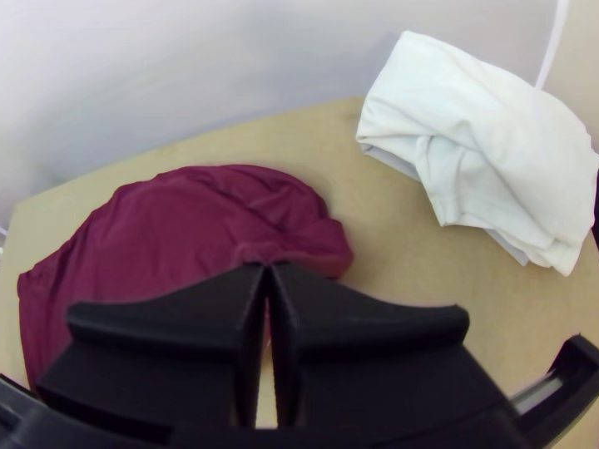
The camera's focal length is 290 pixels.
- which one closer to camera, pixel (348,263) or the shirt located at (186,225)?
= pixel (348,263)
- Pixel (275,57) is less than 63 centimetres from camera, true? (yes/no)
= yes
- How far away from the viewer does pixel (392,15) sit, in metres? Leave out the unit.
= 0.354
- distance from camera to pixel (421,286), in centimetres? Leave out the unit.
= 28.2
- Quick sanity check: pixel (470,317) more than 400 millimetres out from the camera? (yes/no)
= no
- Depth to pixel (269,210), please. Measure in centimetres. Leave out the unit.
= 33.2
